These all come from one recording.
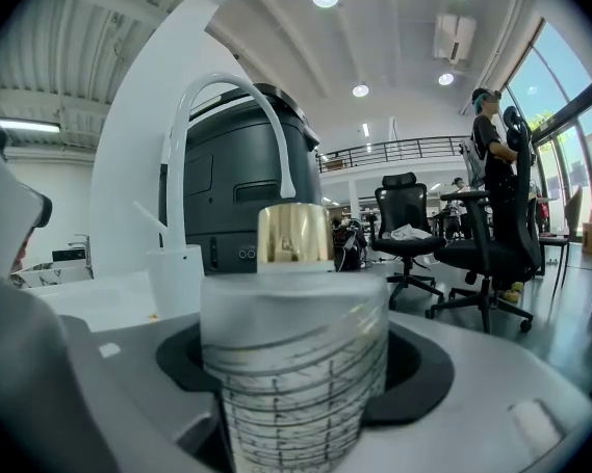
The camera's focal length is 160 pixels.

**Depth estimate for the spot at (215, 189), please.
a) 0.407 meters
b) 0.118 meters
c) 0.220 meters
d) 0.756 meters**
a

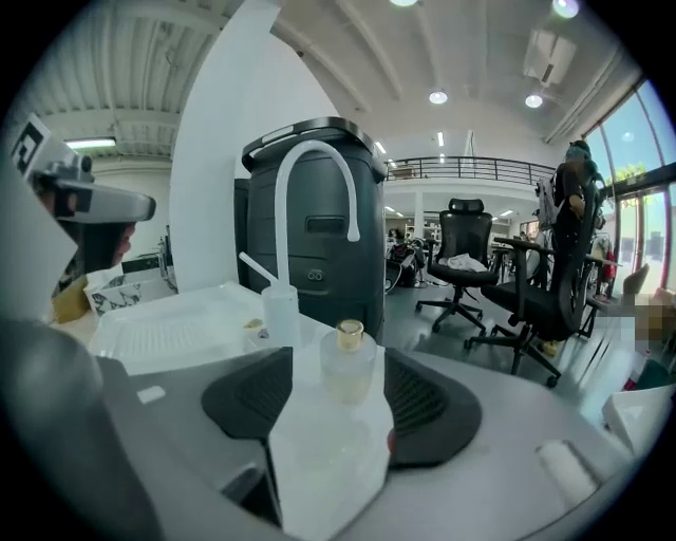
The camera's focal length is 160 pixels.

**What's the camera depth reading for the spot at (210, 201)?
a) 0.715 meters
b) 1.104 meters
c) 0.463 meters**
c

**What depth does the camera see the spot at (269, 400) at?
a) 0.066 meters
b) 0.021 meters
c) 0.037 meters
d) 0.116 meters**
a

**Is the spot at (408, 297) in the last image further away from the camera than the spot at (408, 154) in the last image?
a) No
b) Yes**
a

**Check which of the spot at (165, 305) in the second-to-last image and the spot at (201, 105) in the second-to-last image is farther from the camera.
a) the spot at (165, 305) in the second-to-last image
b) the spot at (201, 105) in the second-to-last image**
b

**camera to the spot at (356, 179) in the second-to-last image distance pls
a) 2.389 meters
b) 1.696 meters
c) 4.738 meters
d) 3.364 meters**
c

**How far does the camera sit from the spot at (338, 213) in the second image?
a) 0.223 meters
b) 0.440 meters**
b

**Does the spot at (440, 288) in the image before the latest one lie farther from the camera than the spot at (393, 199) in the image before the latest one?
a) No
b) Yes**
a

